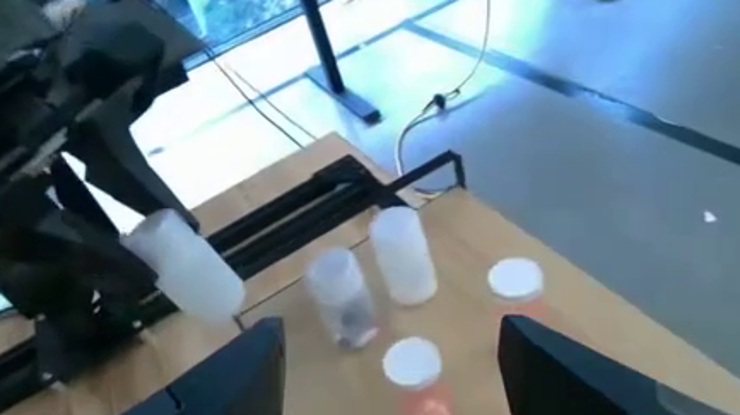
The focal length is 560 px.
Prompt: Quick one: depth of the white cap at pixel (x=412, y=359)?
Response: about 258 mm

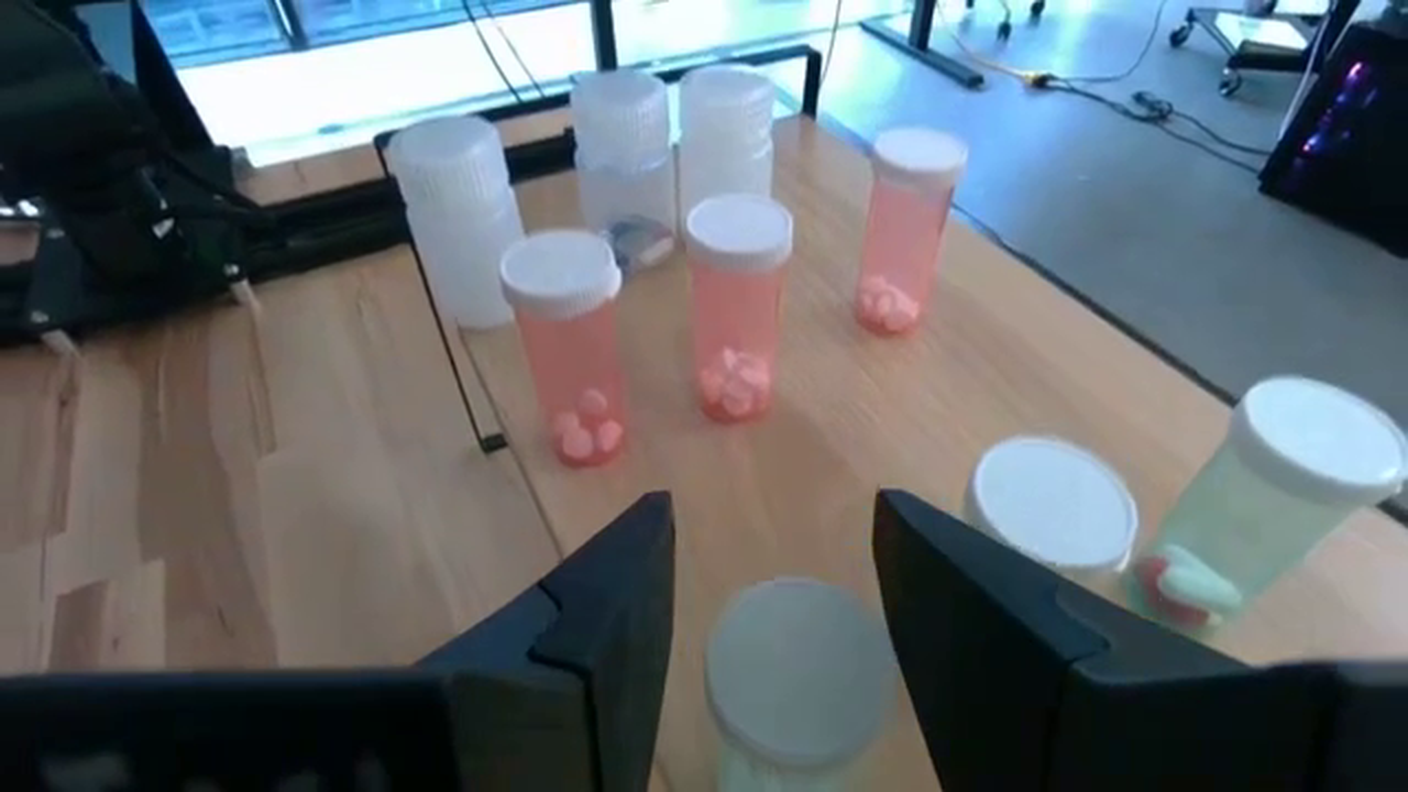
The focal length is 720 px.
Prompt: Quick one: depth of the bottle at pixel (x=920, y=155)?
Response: about 201 mm

